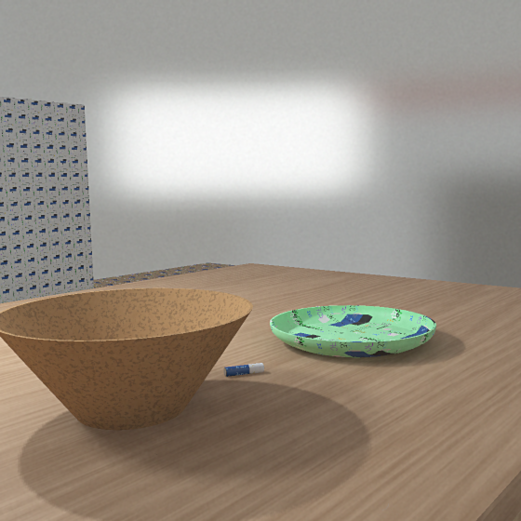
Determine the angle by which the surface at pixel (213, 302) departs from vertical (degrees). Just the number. 34
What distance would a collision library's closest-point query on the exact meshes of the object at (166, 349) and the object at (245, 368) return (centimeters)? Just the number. 5.4
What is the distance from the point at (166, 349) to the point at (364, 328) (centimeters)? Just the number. 43.4
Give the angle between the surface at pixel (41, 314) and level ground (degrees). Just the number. 56
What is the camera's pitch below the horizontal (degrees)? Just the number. 7
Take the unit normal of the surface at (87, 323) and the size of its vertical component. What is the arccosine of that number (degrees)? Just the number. 55
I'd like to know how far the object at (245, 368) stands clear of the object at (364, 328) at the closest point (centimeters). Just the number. 6.5
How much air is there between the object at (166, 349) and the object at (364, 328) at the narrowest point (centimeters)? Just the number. 13.1
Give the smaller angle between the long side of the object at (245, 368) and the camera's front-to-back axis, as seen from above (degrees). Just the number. 72
